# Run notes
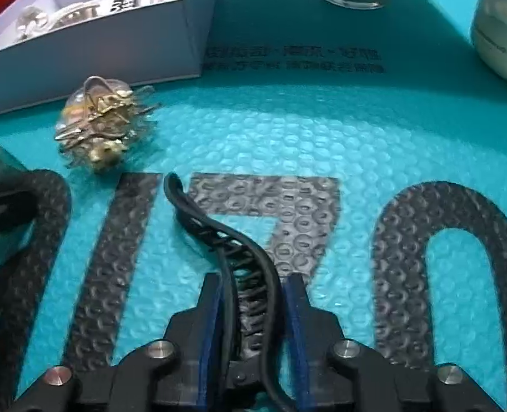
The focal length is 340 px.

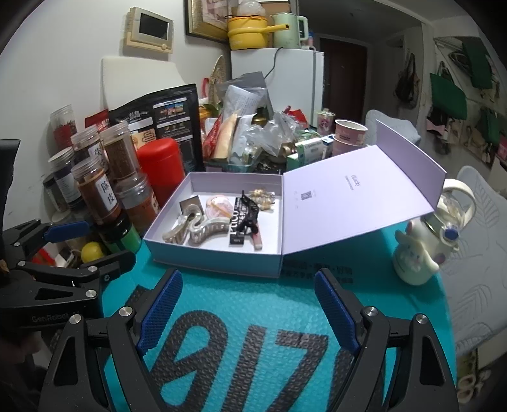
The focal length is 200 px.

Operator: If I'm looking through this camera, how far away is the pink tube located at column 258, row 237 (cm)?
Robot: 34.1 cm
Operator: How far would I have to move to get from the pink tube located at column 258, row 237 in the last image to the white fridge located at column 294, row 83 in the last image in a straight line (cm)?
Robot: 94.2 cm
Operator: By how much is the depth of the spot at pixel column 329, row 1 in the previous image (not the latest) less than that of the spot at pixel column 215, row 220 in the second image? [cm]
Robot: 7.8 cm
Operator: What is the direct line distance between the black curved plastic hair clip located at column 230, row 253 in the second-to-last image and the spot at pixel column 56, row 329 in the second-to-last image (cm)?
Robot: 8.5 cm
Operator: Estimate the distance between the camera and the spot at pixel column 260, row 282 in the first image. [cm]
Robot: 12.6 cm
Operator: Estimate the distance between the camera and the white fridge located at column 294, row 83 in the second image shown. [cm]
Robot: 90.8 cm
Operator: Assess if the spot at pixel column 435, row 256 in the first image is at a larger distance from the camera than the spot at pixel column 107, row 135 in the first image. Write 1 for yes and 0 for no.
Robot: 0
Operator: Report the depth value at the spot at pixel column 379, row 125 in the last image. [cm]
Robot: 31.2 cm
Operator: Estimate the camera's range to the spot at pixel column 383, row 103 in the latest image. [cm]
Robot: 219.2 cm
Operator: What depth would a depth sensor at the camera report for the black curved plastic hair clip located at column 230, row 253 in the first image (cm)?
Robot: 13.0 cm
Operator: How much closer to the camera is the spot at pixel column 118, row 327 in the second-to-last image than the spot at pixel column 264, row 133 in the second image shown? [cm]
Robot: 37.8 cm
